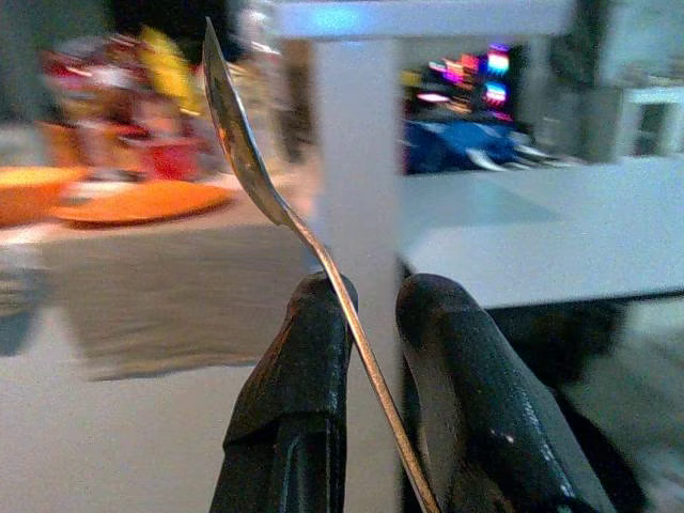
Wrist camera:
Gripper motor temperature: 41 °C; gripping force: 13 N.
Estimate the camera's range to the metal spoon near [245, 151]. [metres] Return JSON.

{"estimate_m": 0.108}

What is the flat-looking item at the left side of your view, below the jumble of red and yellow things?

It is a blurry orange, rounded object that looks like a plate or a lid.

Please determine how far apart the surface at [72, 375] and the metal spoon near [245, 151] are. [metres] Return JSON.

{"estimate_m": 0.648}

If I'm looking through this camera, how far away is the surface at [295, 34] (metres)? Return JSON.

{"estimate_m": 0.488}

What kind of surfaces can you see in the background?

There are pale, smooth tabletops in the background, one with a grayish-brown mat or cloth on it.

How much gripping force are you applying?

I am applying a gripping force of 13 N.

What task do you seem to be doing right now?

Holding or moving a utensil

